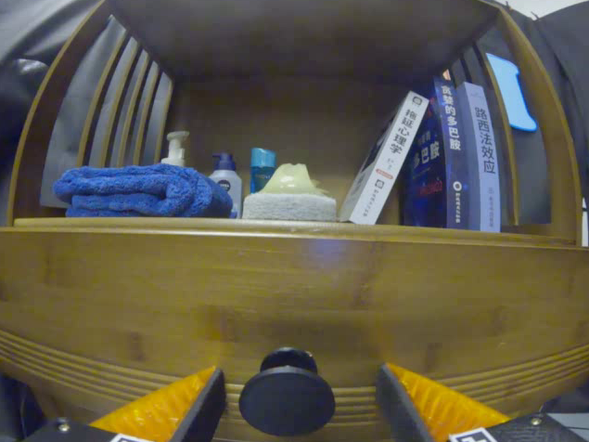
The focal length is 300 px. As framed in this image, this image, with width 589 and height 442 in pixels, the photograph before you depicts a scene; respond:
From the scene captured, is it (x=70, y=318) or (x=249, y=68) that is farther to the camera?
(x=249, y=68)

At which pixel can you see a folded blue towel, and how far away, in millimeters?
[144,190], 250 millimeters

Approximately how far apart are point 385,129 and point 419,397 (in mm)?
474

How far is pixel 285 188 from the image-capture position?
0.22 metres

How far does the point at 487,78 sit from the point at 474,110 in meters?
0.08

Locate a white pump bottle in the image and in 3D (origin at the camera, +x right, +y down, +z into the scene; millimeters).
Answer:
(176, 148), at (-201, -149, 486)

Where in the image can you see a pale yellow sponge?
[292,181]

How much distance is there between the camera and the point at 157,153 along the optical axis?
1.733 ft

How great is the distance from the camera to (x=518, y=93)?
2.073 ft

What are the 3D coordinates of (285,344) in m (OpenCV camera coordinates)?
(-0.005, 0.070, 0.139)

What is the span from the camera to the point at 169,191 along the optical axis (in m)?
0.25

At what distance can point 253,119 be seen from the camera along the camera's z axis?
57.1 centimetres

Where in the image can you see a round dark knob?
(287, 396)

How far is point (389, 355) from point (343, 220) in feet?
0.97

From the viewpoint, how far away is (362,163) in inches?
22.20

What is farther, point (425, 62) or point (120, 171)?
point (425, 62)

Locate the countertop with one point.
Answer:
[517, 232]

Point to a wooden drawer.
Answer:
[294,302]

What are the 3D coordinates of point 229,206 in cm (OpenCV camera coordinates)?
(-8.1, -2.2, 37.4)

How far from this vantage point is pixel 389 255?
0.470ft

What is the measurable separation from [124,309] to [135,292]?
1.5cm

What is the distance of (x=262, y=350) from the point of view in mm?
139
